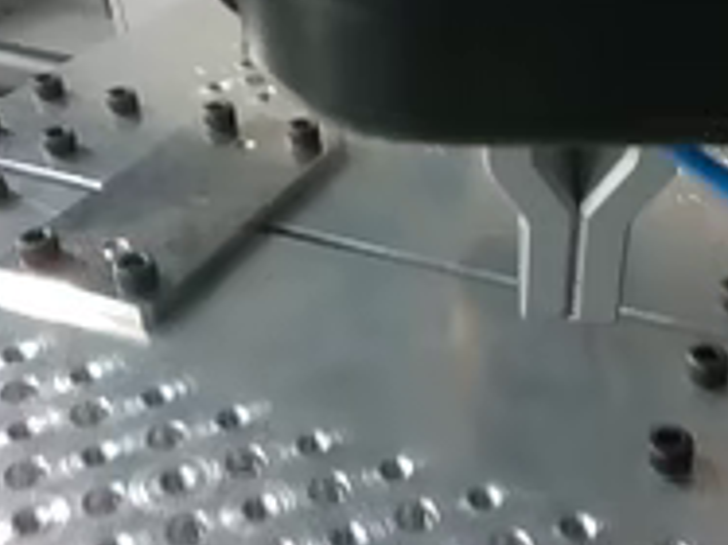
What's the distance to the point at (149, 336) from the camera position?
29.2 centimetres.

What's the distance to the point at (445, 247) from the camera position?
31.4 centimetres.

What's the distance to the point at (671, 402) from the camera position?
25.5 centimetres.

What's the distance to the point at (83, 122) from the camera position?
39.0 centimetres.

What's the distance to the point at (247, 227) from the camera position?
32.5 centimetres.

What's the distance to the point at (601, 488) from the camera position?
23.7 centimetres.

